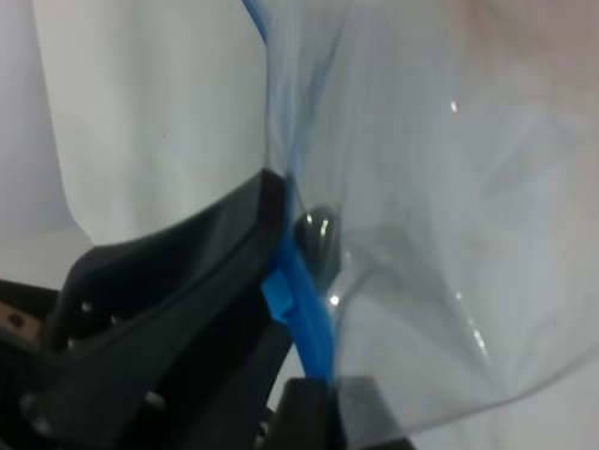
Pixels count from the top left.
Prompt: Report the depth value at point <515, 332>. [meters] Roughly is fine. Reply in plain English.
Response: From the viewpoint of this photo, point <515, 332> is 0.27 m away.

Prompt: Distance from camera: which is greater, point <426, 431> or point <500, 348>? Reply in plain English.
Response: Ranking point <426, 431> and point <500, 348> by depth, the farther comes out as point <426, 431>.

Prompt: Would you say point <477, 352> is behind point <129, 173>, depth-wise, from the camera's view? Yes or no?
Response: no

Prompt: What's the range from the camera to point <133, 114> in meters? Roughly is fine. Reply in plain English.
Response: The camera is separated from point <133, 114> by 0.56 m.

